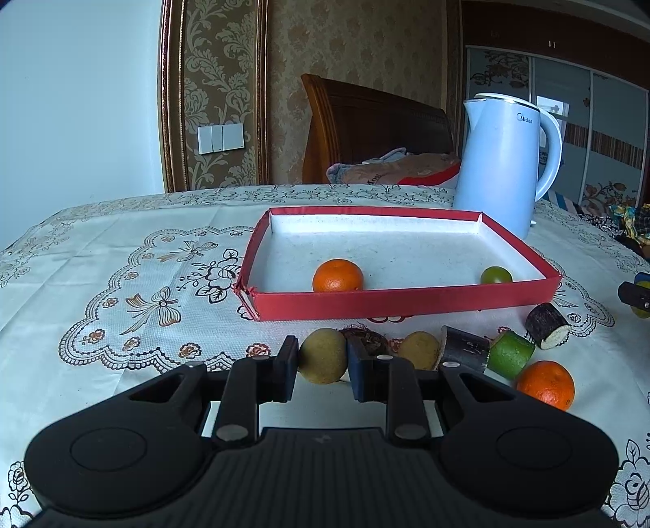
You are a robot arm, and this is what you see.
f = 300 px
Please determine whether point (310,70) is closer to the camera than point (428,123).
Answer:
Yes
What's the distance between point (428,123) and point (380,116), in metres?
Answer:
About 0.78 m
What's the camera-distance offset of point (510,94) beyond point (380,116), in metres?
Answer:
About 1.07 m
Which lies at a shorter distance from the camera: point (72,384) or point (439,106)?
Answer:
Point (72,384)
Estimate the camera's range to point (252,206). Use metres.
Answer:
About 0.51 m
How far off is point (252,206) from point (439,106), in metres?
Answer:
About 2.55 m
